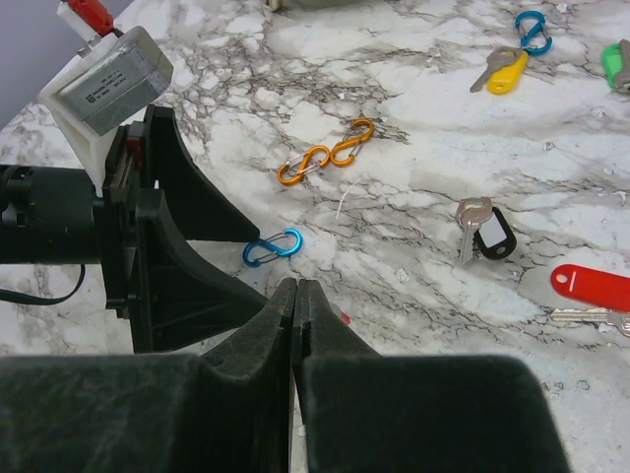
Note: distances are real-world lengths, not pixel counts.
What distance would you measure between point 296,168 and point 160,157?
12.4cm

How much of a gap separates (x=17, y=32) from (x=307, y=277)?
591 millimetres

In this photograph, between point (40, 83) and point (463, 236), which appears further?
point (40, 83)

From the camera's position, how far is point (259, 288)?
30.5 cm

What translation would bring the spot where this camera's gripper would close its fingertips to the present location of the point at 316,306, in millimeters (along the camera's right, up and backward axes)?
(7, -1, 39)

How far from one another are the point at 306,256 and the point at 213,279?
105 millimetres

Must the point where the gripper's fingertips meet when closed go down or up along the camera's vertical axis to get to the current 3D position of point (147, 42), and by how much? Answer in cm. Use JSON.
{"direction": "up", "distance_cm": 10.2}

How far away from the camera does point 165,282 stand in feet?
0.673

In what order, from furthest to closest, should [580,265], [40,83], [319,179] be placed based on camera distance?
[40,83]
[319,179]
[580,265]

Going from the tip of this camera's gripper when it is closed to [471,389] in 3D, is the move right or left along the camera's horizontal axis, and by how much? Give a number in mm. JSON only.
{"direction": "right", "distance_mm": 20}

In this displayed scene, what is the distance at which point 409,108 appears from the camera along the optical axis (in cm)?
33.9

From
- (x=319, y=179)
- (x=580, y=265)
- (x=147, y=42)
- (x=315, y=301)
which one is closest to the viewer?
(x=315, y=301)

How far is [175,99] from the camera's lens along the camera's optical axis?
1.490 ft

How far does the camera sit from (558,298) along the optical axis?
0.236 metres

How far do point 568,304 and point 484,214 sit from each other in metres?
0.076

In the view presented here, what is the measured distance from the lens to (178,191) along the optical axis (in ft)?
0.910

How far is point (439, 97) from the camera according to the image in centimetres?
33.3

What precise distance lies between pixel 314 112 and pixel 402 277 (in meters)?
0.189

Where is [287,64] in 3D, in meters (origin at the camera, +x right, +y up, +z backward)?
(-0.031, 0.188, -0.417)

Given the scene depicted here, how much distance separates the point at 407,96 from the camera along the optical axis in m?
0.345

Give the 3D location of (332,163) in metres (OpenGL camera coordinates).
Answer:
(0.013, 0.065, -0.338)

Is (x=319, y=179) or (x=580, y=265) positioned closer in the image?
(x=580, y=265)

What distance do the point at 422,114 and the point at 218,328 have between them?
0.240 meters

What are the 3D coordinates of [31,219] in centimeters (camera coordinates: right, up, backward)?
(-14.6, 1.0, -19.7)

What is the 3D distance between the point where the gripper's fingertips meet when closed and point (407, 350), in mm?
133

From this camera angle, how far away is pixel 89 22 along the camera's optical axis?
0.174 meters
